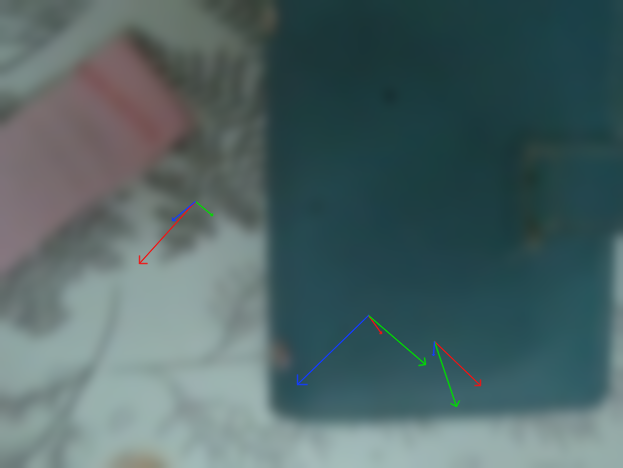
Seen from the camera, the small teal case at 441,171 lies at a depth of 4.8 inches.
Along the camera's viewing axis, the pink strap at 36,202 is 5.7 inches out.
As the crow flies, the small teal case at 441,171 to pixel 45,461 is 5.0 inches.
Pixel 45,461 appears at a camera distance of 6.1 inches.
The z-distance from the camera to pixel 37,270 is 5.9 inches.
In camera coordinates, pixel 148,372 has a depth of 6.0 inches.
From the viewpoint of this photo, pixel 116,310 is 5.9 inches away.
